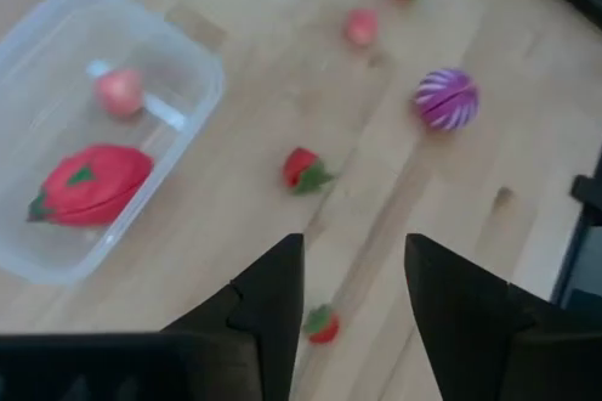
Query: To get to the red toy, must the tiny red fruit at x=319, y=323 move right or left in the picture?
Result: left
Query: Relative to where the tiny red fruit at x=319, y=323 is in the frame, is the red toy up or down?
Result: up
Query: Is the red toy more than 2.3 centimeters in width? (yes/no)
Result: Yes.
